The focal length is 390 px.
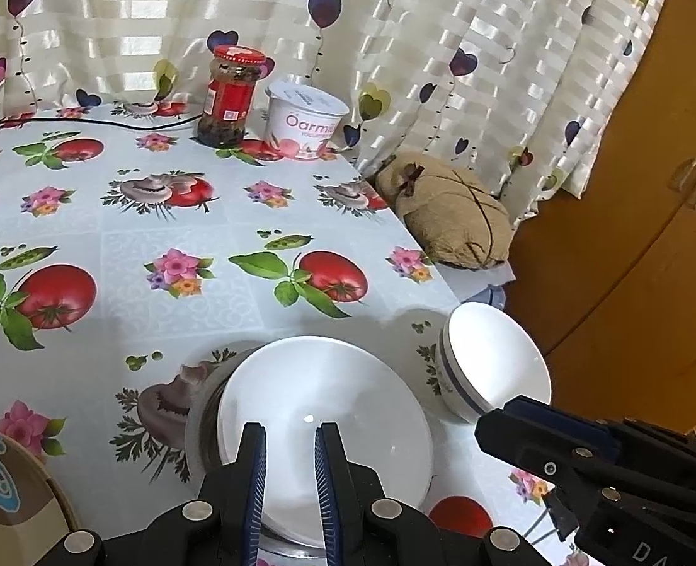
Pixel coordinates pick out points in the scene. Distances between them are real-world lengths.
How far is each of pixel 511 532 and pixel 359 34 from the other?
0.599m

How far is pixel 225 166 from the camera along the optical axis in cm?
43.8

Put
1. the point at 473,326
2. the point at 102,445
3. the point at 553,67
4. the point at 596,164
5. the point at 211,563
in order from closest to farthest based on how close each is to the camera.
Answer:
1. the point at 211,563
2. the point at 102,445
3. the point at 473,326
4. the point at 553,67
5. the point at 596,164

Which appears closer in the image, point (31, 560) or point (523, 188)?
point (31, 560)

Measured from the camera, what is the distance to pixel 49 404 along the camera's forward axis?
0.574ft

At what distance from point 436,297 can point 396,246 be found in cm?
8.0

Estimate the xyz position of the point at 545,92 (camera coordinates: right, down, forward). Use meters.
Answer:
(0.464, -0.446, 0.731)

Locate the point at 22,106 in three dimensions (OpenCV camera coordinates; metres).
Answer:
(-0.454, -0.289, 0.375)

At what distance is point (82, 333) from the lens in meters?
0.218

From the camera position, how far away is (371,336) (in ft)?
1.065

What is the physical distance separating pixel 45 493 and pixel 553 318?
106.8 cm

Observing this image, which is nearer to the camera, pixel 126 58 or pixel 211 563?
pixel 211 563

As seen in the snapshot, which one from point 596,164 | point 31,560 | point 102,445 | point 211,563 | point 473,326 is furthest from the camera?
point 596,164

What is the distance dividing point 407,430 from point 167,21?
1.890 feet

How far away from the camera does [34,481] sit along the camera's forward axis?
0.121 metres

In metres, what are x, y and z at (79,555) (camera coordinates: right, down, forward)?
(-0.050, 0.051, 0.046)

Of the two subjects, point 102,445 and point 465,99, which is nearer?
point 102,445

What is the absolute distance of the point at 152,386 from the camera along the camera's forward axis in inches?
8.51

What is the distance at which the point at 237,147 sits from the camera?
48.9cm

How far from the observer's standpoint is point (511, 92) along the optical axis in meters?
0.766

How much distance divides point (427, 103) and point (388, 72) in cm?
13.8

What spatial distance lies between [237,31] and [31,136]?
31.9cm

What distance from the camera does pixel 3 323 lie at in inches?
7.60
